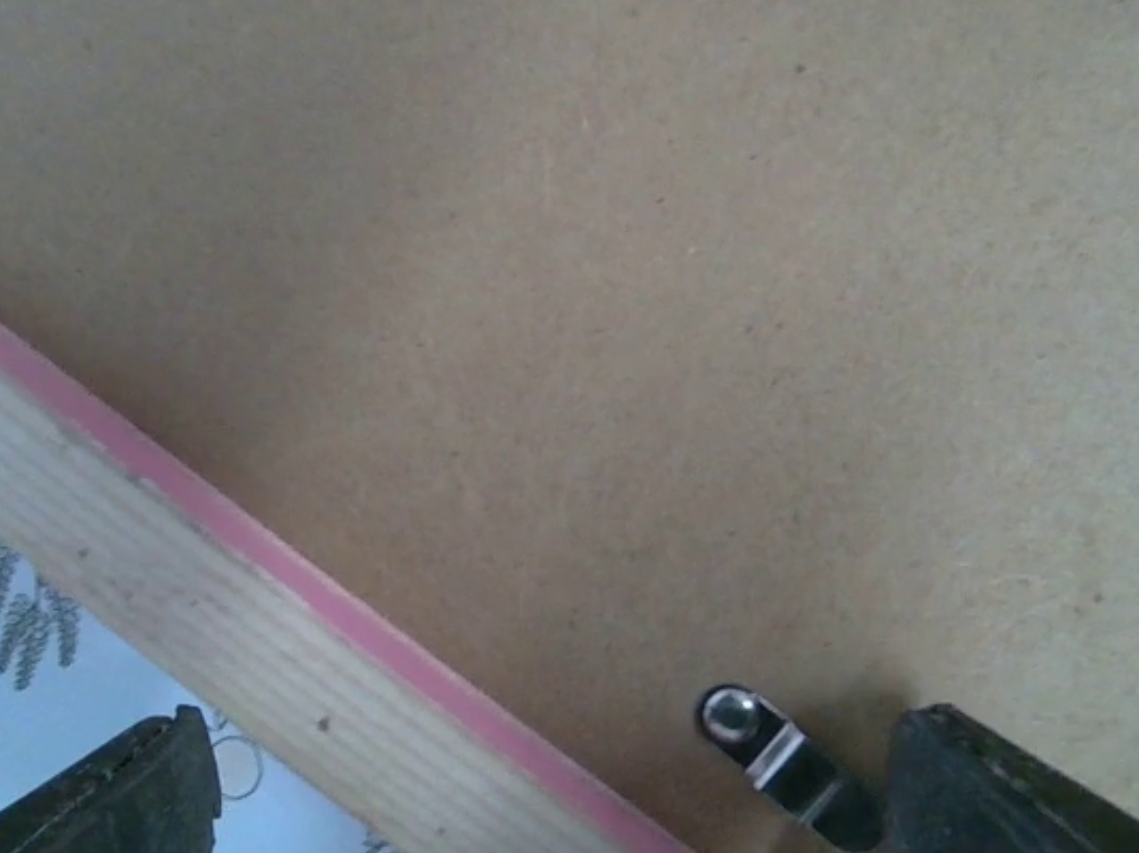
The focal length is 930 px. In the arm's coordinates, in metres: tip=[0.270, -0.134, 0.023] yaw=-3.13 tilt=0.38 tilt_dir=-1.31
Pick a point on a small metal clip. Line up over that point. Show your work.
Small metal clip: pixel (799, 777)
Going straight down, the gripper lands at: (552, 740)
Offset right in the picture ≈ 0.027 m
Offset up in the picture ≈ -0.005 m
Picture right, in the arm's axes = (cos(yaw), sin(yaw)) = (cos(-3.13), sin(-3.13)) = (-1.000, -0.012)
Picture up, in the arm's axes = (-sin(yaw), cos(yaw)) = (0.012, -1.000)
Move = offset right × picture right + offset up × picture up = 0.027 × (-1.000, -0.012) + (-0.005) × (0.012, -1.000) = (-0.027, 0.005) m
New position = tip + move = (0.270, -0.134) + (-0.027, 0.005) = (0.243, -0.129) m
Length of the move = √((-0.027)² + 0.005²) = 0.027 m
Already lined up (within 0.02 m)? 0.027 ≥ 0.02, so no
